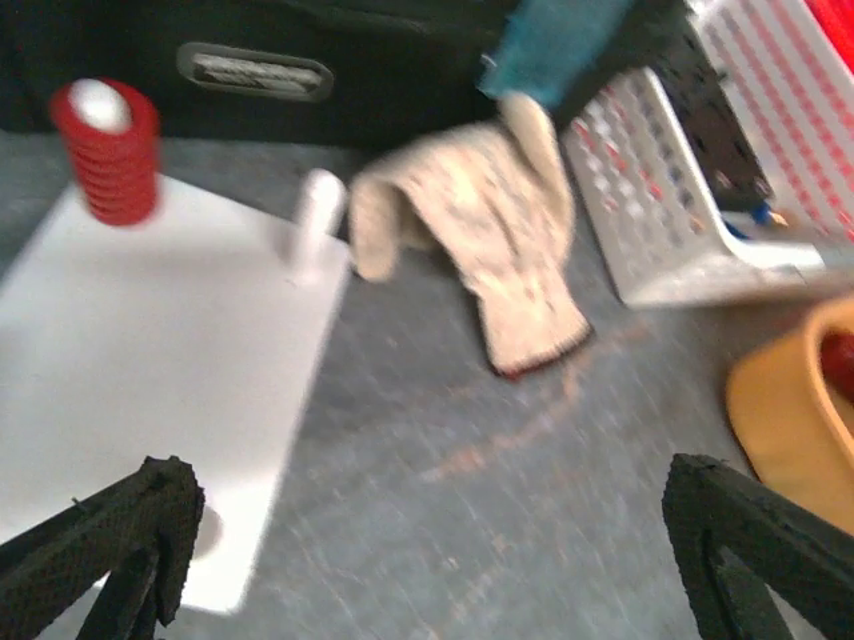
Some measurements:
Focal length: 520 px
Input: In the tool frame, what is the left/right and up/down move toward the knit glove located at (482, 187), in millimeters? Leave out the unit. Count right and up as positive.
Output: 20, 24
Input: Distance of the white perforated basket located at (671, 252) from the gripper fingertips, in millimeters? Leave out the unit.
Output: 227
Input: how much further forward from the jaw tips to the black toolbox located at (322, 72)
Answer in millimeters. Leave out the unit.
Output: 189
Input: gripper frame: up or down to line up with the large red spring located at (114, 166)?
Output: up
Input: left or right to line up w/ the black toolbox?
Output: left
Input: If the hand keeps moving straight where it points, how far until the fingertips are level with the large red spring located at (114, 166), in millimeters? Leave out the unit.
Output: 121
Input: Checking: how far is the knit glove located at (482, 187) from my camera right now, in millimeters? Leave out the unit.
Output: 249
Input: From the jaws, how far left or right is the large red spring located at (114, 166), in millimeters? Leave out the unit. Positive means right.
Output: -119
